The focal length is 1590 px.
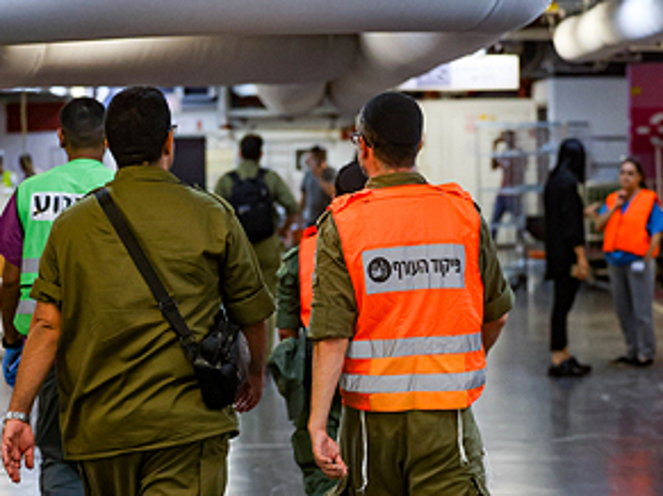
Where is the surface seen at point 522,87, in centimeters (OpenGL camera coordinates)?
(360, 302, -3005)

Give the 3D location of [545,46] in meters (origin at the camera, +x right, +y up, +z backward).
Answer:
(3.47, 3.26, -25.87)

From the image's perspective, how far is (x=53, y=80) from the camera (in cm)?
1115

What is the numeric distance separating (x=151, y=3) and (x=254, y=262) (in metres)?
3.88

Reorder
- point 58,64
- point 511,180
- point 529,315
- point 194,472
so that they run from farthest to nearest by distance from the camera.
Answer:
point 511,180 → point 529,315 → point 58,64 → point 194,472

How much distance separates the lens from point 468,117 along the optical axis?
96.4 ft

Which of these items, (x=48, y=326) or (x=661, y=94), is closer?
(x=48, y=326)

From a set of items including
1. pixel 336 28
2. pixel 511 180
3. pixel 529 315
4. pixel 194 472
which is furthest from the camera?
pixel 511 180

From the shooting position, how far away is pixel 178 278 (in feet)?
12.5

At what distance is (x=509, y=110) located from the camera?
97.9 feet

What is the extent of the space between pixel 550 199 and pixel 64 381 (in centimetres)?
881

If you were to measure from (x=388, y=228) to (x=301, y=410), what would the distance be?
0.98m

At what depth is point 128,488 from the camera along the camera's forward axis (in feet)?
12.3

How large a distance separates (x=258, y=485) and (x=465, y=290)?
12.9 feet

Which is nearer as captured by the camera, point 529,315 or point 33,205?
point 33,205

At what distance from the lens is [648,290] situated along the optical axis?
12.4 meters

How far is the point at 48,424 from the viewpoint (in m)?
4.99

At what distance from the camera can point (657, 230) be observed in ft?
39.9

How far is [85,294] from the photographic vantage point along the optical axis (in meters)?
3.79

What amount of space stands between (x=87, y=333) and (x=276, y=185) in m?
7.54

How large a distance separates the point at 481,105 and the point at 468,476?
25929 millimetres

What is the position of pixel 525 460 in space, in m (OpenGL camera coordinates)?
(1.02, -1.12, -8.29)
